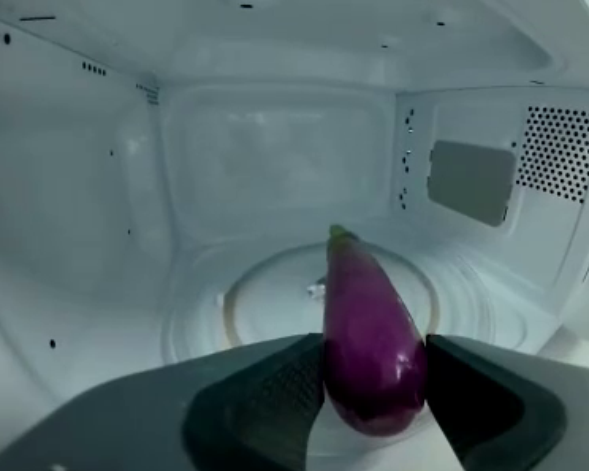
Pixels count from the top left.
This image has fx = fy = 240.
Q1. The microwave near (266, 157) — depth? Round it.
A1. 29 cm from the camera.

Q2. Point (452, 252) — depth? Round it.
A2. 22 cm from the camera.

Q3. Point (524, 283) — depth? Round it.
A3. 14 cm from the camera.

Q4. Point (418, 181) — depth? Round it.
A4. 27 cm from the camera.

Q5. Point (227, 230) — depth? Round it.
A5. 31 cm from the camera.

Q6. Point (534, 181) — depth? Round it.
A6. 12 cm from the camera.

